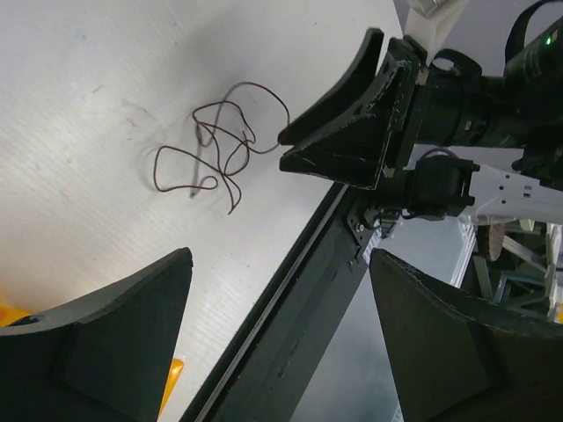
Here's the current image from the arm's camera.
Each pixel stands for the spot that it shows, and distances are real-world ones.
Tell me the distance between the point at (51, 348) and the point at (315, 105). 0.276 m
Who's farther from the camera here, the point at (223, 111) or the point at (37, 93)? the point at (223, 111)
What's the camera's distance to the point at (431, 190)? 0.467 m
